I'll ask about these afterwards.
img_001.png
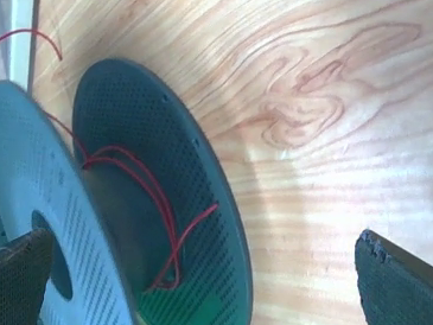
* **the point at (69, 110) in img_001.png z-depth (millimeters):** 383
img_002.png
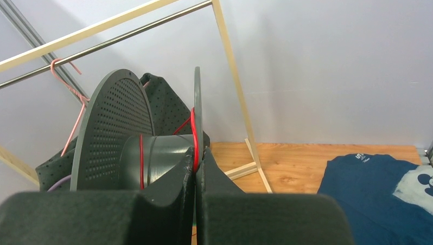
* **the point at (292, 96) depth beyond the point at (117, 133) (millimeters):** 542
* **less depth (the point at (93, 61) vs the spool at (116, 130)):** spool at (116, 130)
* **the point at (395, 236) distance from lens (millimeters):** 533
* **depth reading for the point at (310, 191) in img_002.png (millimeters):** 702
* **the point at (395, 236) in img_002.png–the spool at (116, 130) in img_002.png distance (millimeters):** 652
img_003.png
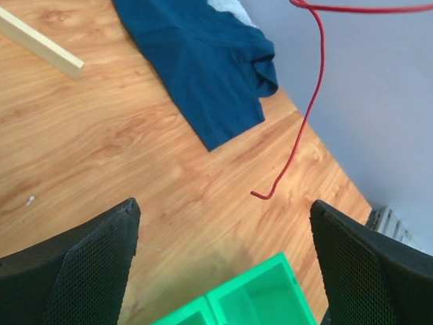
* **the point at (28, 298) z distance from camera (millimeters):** 68
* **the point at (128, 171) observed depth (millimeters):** 411
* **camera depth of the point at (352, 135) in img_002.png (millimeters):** 753
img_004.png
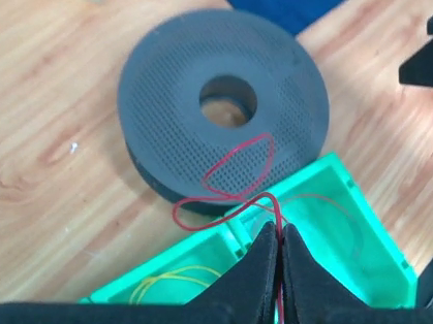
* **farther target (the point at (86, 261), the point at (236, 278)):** point at (86, 261)
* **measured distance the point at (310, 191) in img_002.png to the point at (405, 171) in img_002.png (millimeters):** 243
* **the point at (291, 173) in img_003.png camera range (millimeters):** 595
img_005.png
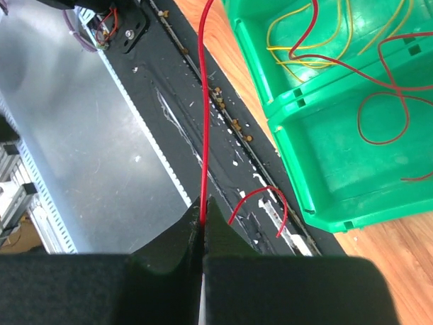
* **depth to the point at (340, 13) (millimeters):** 304
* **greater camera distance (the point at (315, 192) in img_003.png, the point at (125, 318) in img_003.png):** point at (315, 192) in img_003.png
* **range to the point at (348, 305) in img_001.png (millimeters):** 199
